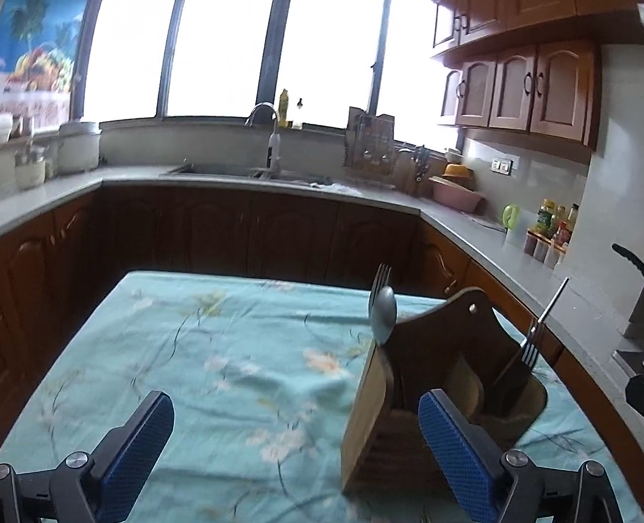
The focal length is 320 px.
<question>the depth at the spot at pixel (512,433)? Answer in inches.</question>
<answer>Approximately 7.8 inches</answer>
<question>how far the spot at pixel (123,468) from the spot at pixel (210,269)
Answer in inches.</question>
<answer>Approximately 59.2 inches</answer>
<question>Less than 4 inches between the lens and the spot at pixel (203,446)? Answer yes or no.</question>
<answer>No</answer>
<question>Report the depth value at the spot at pixel (285,160). Answer in inches.</question>
<answer>Approximately 75.5 inches</answer>
<question>which one is more distant the spot at pixel (123,468) or the spot at pixel (528,241)</question>
<answer>The spot at pixel (528,241)</answer>
